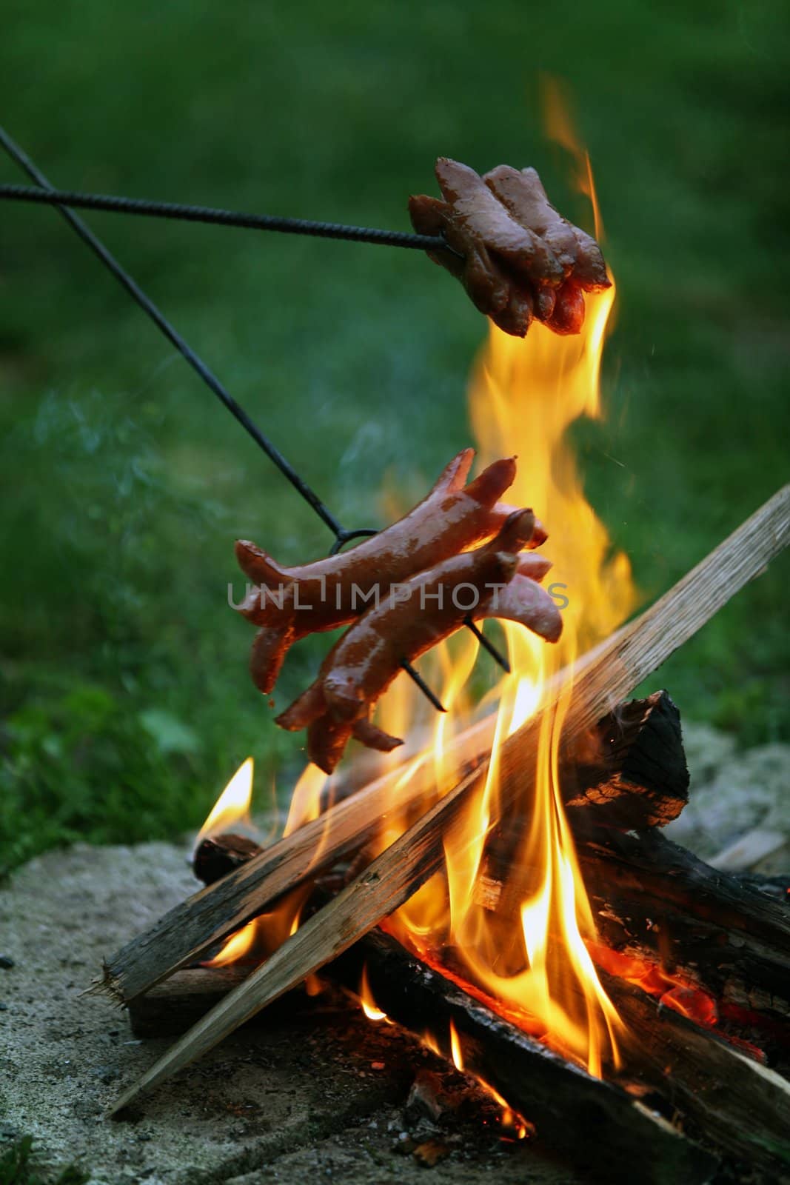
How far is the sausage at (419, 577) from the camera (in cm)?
141.0
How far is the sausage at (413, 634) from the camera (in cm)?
138.6
